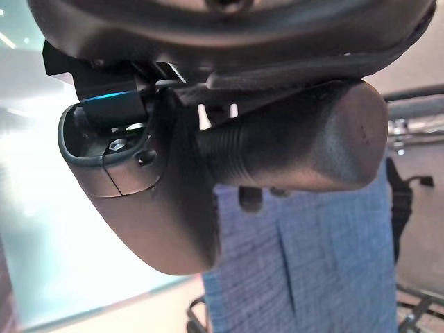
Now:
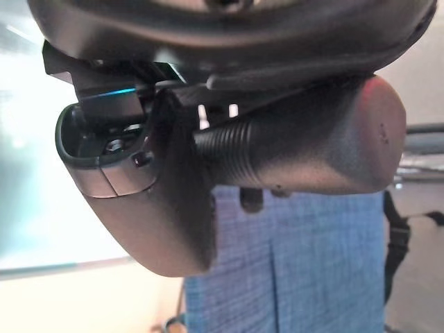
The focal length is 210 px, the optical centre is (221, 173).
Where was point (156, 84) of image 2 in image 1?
on the gripper
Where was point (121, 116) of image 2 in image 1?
on the gripper
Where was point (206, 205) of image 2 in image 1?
on the gripper
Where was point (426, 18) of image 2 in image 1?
on the gripper
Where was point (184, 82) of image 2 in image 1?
on the gripper
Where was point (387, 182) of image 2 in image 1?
on the gripper
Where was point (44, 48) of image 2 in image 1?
on the gripper
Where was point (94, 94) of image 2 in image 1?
on the gripper
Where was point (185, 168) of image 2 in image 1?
on the gripper
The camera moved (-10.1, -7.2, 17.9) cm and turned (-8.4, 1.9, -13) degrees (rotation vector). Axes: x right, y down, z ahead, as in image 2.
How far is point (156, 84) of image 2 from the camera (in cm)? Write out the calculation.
Same point in image 1: it moves with the camera, so can't triangulate
Depth by eye ≈ 6.1 cm
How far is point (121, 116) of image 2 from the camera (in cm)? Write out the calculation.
Same point in image 1: it moves with the camera, so can't triangulate
Depth by eye ≈ 5.6 cm
